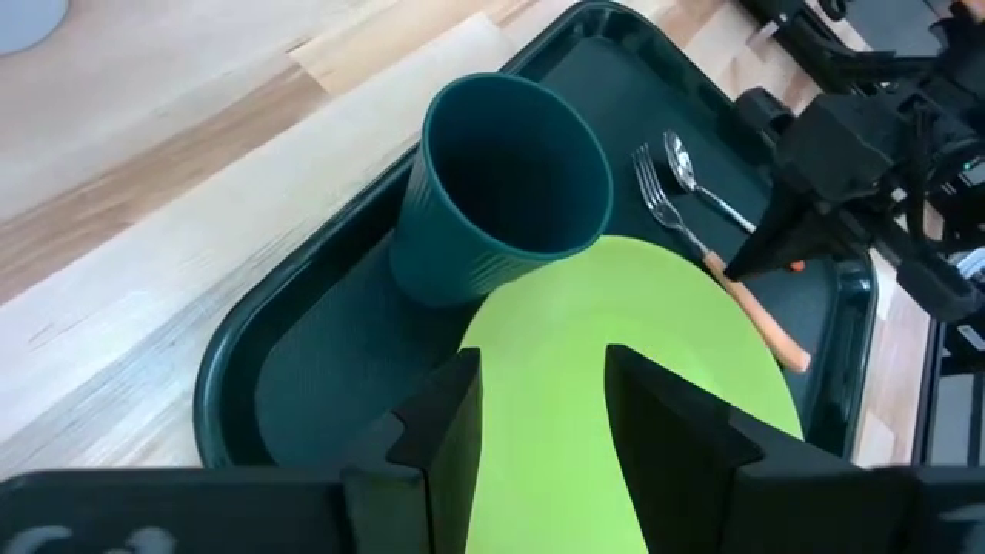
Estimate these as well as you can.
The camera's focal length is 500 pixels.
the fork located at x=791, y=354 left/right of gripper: right
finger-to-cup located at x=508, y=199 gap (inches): 6.5
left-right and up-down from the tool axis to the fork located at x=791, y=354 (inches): 8.2 right / 4.7 down
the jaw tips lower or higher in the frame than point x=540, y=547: higher
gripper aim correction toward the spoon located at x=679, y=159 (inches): 5.3 right / 0.5 up
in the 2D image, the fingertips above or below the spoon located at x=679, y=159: below
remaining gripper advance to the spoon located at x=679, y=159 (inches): 12.1
